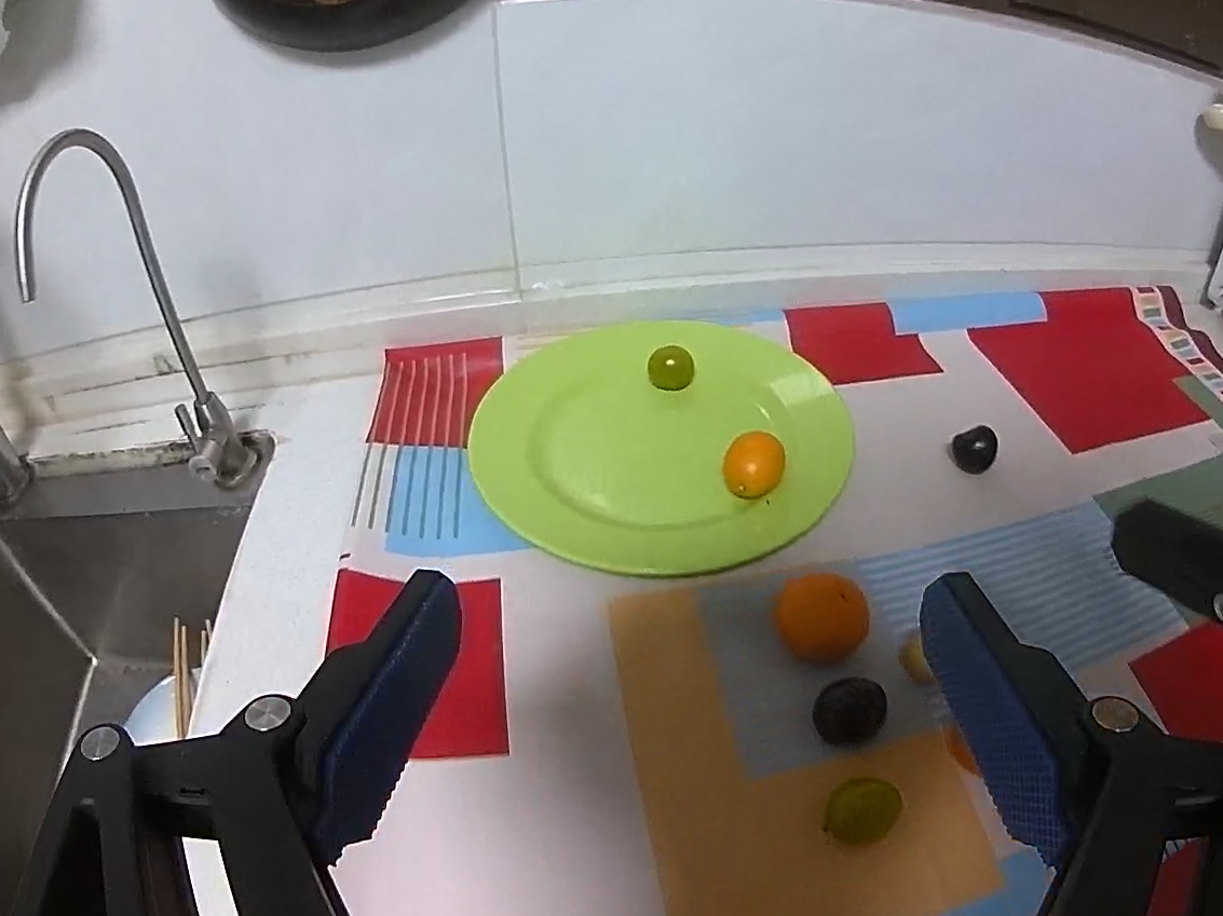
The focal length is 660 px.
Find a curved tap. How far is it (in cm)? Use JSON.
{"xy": [152, 254], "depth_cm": 28.6}
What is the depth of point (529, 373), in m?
0.420
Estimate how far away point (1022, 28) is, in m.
0.412
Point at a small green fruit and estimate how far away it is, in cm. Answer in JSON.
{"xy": [670, 367], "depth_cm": 42.2}
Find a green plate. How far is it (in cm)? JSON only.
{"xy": [580, 521], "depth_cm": 32.9}
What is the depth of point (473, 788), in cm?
22.3
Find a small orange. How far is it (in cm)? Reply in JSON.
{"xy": [752, 464], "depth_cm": 34.1}
